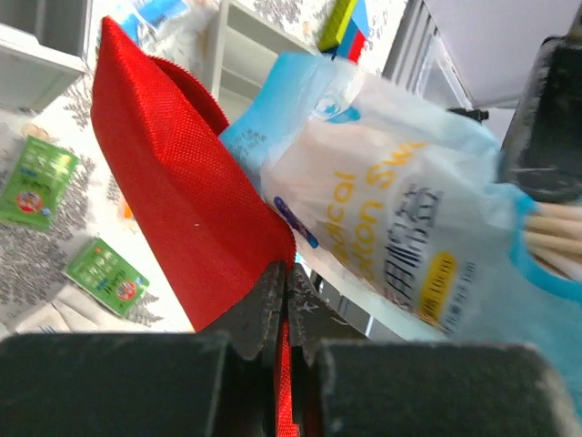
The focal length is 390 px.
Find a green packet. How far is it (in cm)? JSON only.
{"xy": [29, 198], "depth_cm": 26.6}
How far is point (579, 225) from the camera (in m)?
0.079
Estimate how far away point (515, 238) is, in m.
0.084
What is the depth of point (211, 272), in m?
0.163
